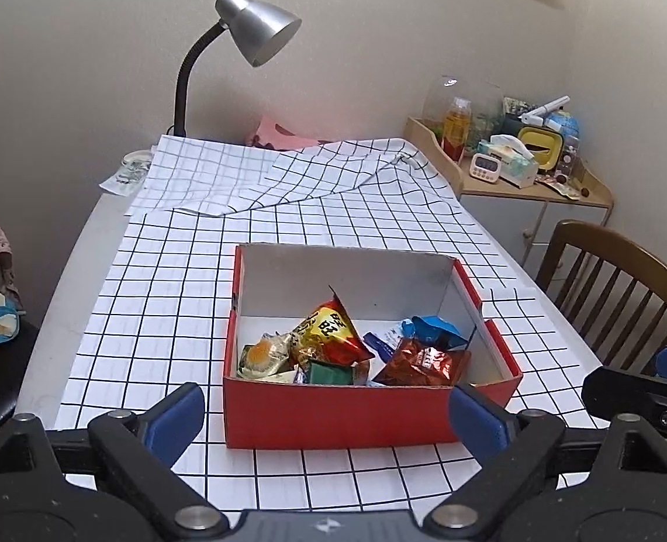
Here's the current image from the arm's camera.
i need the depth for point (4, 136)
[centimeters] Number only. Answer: 93
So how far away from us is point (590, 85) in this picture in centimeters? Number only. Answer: 119
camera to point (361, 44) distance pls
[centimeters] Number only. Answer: 107
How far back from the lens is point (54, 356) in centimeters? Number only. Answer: 45
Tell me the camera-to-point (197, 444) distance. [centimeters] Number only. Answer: 40
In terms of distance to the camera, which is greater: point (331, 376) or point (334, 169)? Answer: point (334, 169)
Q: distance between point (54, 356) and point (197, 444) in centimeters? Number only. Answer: 22
